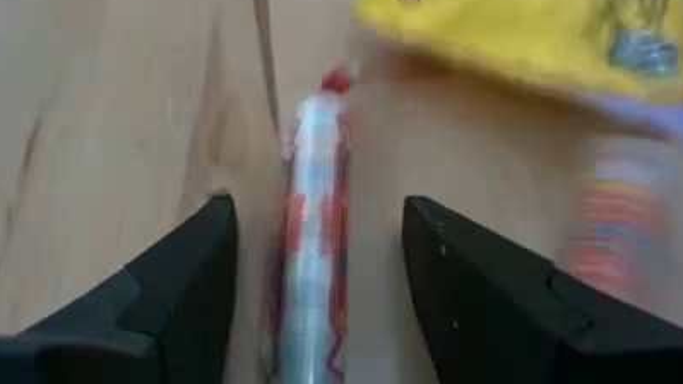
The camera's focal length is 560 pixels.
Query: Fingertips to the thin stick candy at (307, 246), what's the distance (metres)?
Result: 0.013m away.
